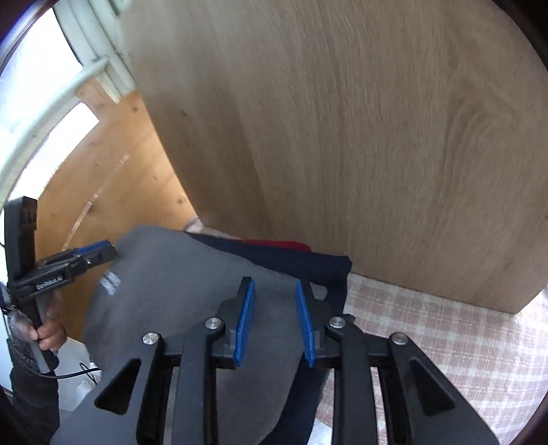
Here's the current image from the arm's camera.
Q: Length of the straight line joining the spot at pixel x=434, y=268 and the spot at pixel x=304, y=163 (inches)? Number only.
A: 7.1
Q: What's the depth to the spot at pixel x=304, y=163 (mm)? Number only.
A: 189
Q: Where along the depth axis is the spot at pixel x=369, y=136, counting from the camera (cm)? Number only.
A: 13.7
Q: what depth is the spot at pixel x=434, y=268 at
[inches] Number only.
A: 7.0
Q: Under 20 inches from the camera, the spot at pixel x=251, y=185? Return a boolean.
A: true
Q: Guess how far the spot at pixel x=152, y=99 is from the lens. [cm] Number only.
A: 22.0
